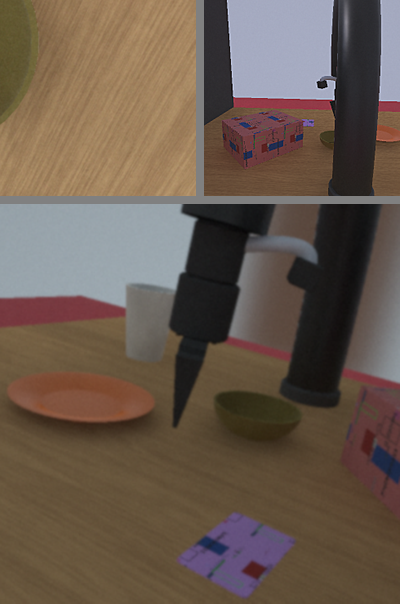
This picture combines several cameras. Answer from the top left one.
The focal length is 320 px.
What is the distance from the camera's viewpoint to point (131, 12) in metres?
0.167

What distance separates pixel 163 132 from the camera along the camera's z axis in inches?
7.13

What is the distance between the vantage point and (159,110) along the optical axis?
178mm

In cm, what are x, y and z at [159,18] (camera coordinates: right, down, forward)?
(3.2, -4.2, 16.7)

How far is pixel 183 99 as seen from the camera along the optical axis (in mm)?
176

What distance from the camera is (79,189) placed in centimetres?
19.1

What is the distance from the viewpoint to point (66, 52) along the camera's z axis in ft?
0.568

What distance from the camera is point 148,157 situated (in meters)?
0.185

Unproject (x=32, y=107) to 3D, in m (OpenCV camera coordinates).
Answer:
(-0.037, 0.006, 0.181)

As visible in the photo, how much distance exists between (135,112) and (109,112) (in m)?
0.015

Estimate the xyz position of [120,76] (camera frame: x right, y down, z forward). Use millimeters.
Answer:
(13, -12, 175)

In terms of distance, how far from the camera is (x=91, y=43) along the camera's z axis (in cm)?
17.1

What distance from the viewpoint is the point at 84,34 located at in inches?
6.72
